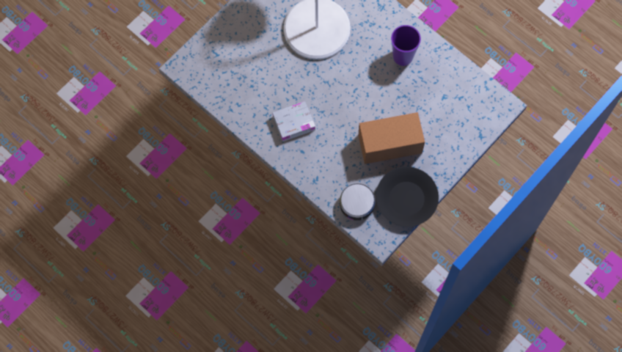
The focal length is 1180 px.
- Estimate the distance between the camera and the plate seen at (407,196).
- 284 cm
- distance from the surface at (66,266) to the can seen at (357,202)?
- 114 cm
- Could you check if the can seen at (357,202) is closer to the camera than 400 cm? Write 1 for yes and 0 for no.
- 1
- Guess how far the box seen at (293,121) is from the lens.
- 288 cm
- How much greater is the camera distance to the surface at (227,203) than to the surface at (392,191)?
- 75 cm
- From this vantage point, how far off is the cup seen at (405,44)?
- 295 cm
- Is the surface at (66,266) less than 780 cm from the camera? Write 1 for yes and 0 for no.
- 1
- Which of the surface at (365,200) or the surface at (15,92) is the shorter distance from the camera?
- The surface at (365,200)
